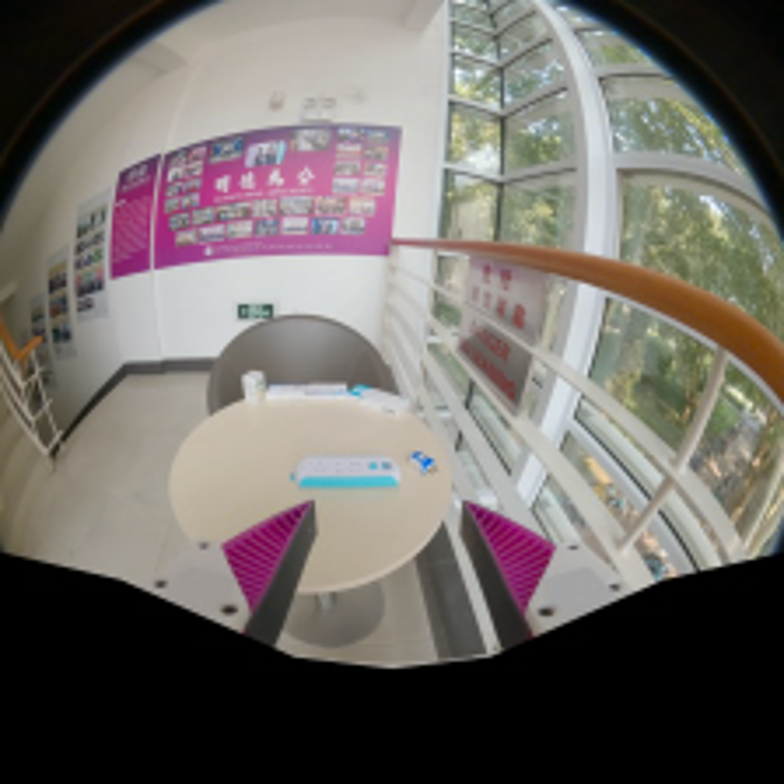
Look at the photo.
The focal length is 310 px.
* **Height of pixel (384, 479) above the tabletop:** 2.1 cm.
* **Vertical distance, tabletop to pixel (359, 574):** 0.0 cm.
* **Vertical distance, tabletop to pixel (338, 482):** 1.8 cm.
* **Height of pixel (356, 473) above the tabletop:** 2.8 cm.
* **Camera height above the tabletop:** 41.1 cm.
